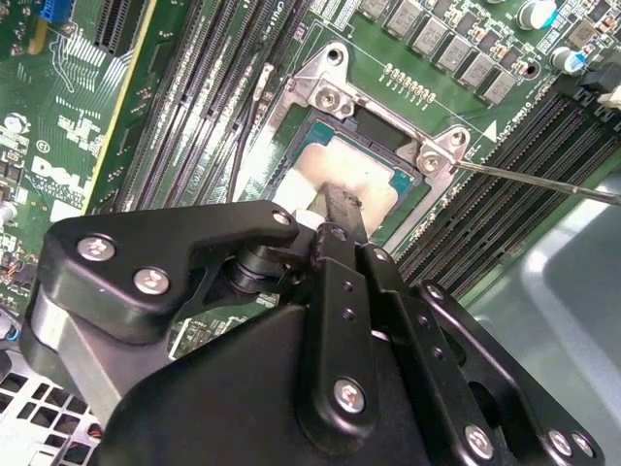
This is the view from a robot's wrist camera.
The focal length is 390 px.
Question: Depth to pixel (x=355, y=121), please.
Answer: 0.145 m.

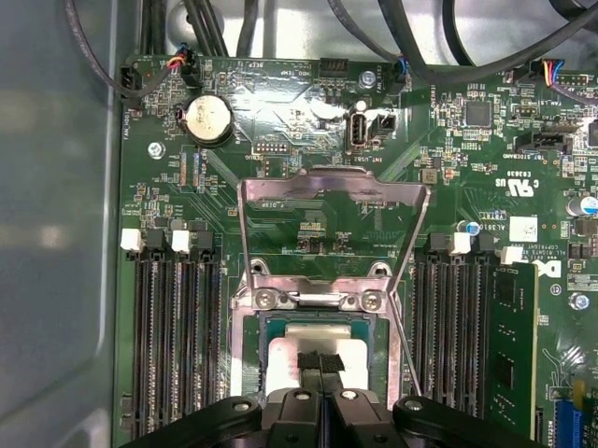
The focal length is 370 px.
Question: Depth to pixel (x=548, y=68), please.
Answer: 0.154 m.

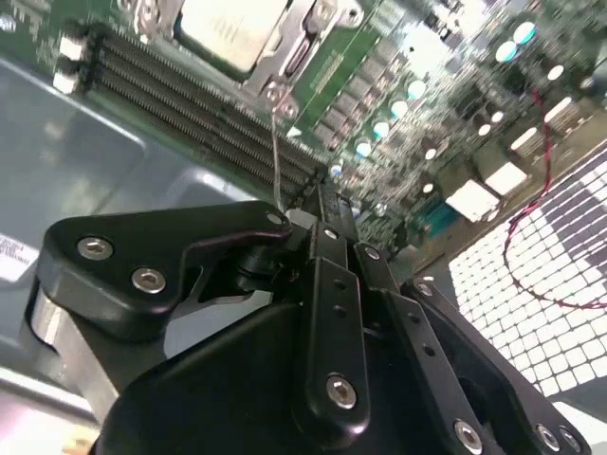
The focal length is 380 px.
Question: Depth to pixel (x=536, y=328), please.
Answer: 0.149 m.

